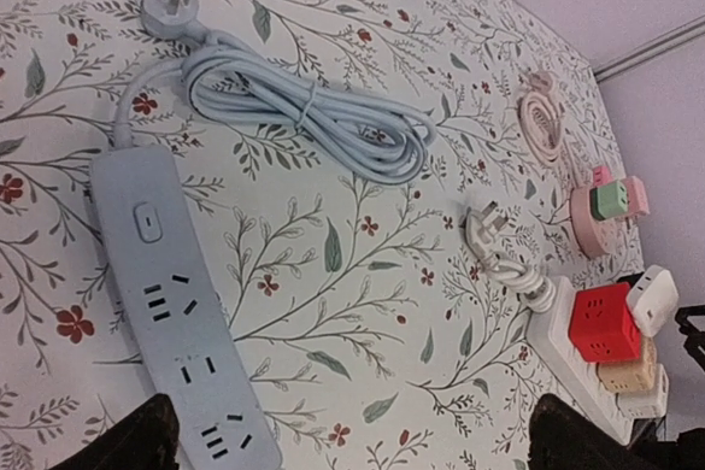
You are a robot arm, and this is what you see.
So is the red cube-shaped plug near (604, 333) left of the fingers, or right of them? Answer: right
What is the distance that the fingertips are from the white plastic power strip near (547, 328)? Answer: 31.5 centimetres
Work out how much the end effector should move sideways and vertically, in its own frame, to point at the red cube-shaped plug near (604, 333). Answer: 23.6 centimetres right, then 15.3 centimetres down
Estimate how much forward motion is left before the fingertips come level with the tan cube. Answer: 18.8 centimetres
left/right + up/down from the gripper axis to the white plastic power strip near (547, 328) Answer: 18.0 centimetres right, then 15.5 centimetres down
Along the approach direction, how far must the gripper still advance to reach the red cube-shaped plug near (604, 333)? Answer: 18.9 centimetres
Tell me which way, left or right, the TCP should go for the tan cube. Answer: right
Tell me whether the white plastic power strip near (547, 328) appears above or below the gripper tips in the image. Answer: above
